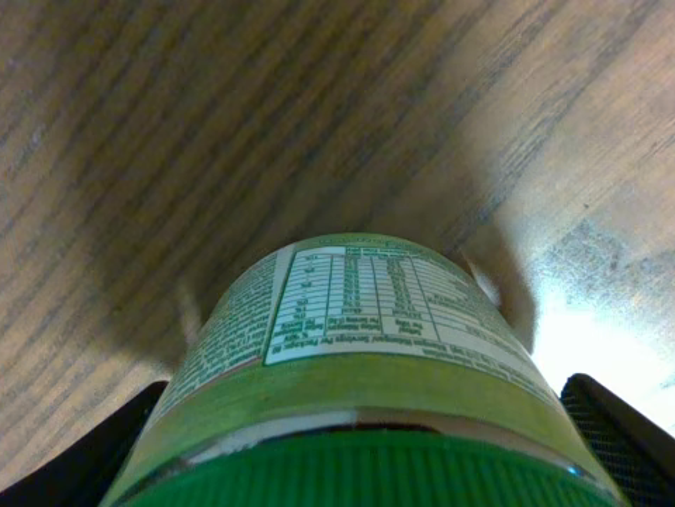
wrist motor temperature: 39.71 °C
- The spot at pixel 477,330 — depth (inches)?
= 2.9
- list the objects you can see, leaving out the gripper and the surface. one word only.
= container
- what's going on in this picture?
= a container with a ridged green lid and a printed label is between two dark gripper fingers, above a wood-grain surface.
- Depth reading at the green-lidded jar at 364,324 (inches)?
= 2.7
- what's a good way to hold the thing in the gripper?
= grip it firmly around the sides
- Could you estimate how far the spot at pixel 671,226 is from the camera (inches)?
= 3.7
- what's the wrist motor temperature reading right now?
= 39.71 °C
